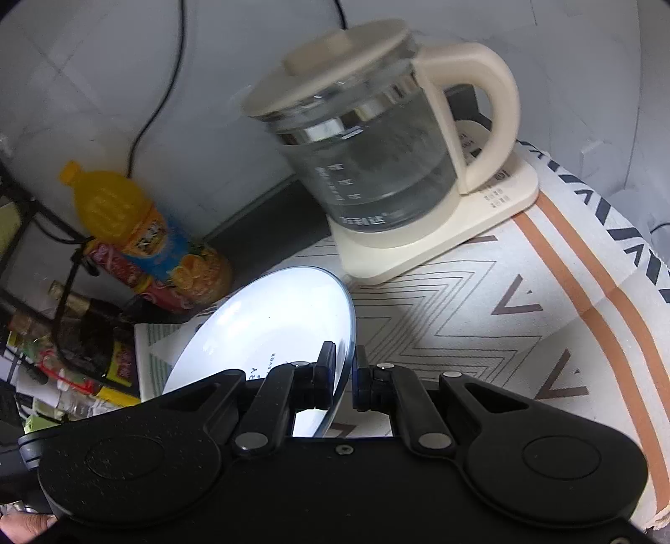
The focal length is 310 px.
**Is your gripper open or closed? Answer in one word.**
Closed

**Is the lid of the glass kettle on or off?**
On the kettle

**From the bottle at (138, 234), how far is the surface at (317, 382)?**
approximately 32.8 centimetres

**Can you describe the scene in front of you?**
A glass kettle with a cream lid, handle and base stands on a patterned cloth with orange-brown stripes. A white plate is tilted up by my black gripper, and to the left there is a bottle of orange drink beside a black rack holding more bottles. Behind them is a pale, marble-patterned wall.

